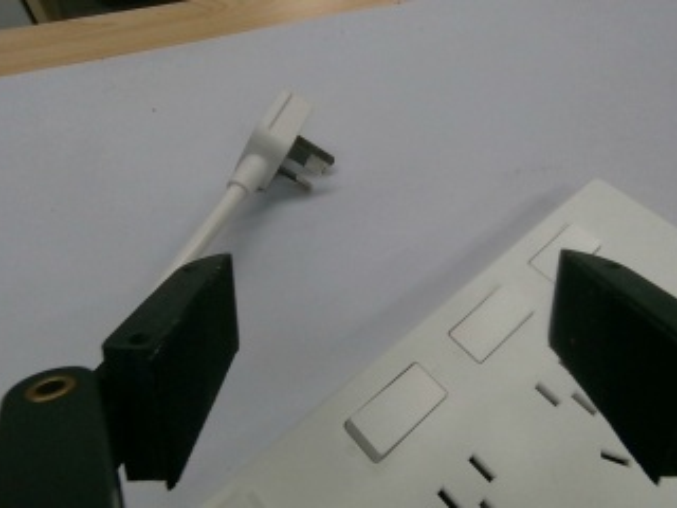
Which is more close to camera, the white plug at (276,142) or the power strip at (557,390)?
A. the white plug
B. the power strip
B
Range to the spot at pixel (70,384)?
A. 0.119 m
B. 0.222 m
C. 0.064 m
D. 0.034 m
C
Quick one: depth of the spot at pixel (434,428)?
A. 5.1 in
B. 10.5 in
A
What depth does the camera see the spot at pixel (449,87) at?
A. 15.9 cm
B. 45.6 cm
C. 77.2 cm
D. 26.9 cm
D
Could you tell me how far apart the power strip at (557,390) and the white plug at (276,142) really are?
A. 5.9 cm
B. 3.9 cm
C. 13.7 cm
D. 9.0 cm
C
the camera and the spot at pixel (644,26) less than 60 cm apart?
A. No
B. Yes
B
